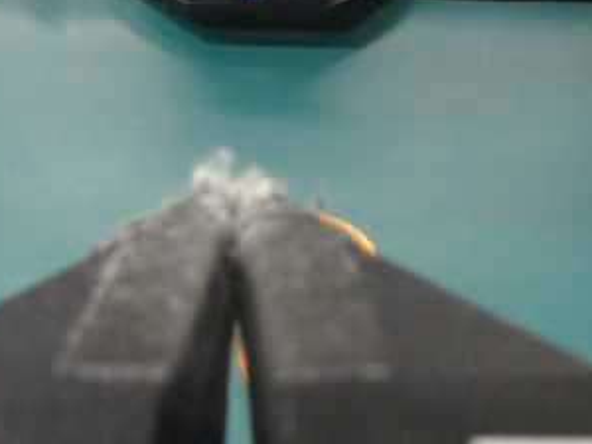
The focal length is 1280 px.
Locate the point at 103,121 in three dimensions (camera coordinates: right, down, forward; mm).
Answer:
(-88, -46, 582)

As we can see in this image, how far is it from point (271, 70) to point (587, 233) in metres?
0.184

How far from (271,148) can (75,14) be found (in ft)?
0.543

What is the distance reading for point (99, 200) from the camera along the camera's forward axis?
53.0 cm

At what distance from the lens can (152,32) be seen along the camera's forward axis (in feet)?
2.151

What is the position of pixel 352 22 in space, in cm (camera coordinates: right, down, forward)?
(2.9, -10.3, 66.0)

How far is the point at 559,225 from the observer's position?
1.739 ft

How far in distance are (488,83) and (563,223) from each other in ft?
0.395

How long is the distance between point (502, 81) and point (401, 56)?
5.3 centimetres

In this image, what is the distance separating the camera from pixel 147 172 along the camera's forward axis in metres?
0.549

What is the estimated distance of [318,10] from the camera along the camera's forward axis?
0.634 meters

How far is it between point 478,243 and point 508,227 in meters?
0.018

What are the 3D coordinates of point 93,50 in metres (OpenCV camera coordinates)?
(-0.101, -0.086, 0.638)

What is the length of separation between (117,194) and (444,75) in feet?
0.616

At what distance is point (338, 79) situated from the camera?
623 mm

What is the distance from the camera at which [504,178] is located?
557 mm

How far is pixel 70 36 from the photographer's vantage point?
25.63 inches

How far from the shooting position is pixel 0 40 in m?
0.644
